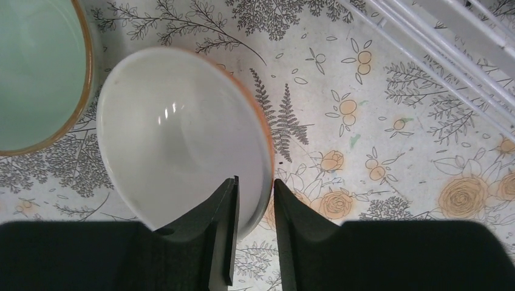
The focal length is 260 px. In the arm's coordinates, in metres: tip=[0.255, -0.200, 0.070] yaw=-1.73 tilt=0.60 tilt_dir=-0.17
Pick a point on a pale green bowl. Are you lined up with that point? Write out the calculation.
Pale green bowl: at (45, 36)
Spot straight below the gripper: (255, 156)
Offset right in the image ~ -0.148 m
Offset up in the image ~ 0.084 m
Image right, in the arm's axes = (cos(yaw), sin(yaw)) = (cos(-1.73), sin(-1.73)) = (-0.159, -0.987)
Image up, in the arm's axes = (-sin(yaw), cos(yaw)) = (0.987, -0.159)
Move = offset right * image right + offset up * image up = -0.148 * (-0.159, -0.987) + 0.084 * (0.987, -0.159) = (0.106, 0.133) m
Goal = tip + move = (0.255, -0.200) + (0.106, 0.133) = (0.361, -0.067) m
Distance to move = sqrt(0.106**2 + 0.133**2) = 0.170 m
Lined up (within 0.02 m)? 0.170 >= 0.02, so no
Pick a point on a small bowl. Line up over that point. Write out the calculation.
Small bowl: at (183, 131)
Spot straight below the gripper: (255, 156)
Offset right in the image ~ -0.053 m
Offset up in the image ~ 0.018 m
Image right, in the arm's axes = (cos(yaw), sin(yaw)) = (cos(-1.73), sin(-1.73)) = (-0.159, -0.987)
Image up, in the arm's axes = (-sin(yaw), cos(yaw)) = (0.987, -0.159)
Move = offset right * image right + offset up * image up = -0.053 * (-0.159, -0.987) + 0.018 * (0.987, -0.159) = (0.026, 0.049) m
Goal = tip + move = (0.255, -0.200) + (0.026, 0.049) = (0.281, -0.151) m
Distance to move = sqrt(0.026**2 + 0.049**2) = 0.055 m
Lined up already (within 0.02 m)? 0.055 >= 0.02, so no
